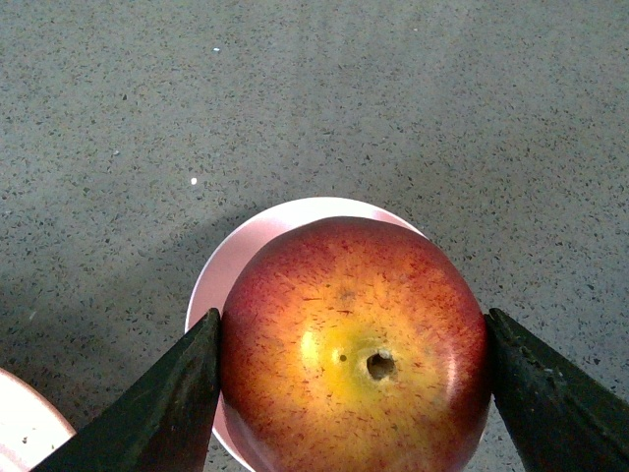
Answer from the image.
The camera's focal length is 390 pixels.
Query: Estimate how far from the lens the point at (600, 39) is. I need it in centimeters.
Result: About 33.6 cm from the camera.
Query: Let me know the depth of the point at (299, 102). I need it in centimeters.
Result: 26.9 cm.
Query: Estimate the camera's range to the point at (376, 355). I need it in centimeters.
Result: About 8.4 cm from the camera.
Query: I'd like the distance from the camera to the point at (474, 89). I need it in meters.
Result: 0.294 m.
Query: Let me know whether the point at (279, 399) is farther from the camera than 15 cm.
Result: No
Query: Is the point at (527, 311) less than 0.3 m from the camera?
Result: Yes
